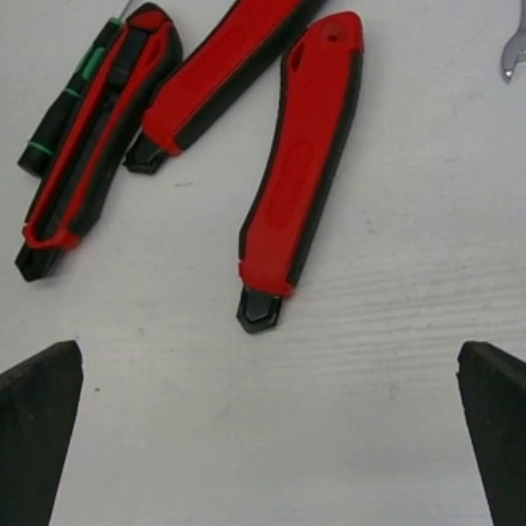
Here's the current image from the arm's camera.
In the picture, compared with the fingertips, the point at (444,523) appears lower.
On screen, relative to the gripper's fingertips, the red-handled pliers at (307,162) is higher.
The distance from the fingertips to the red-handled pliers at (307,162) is 6 inches.
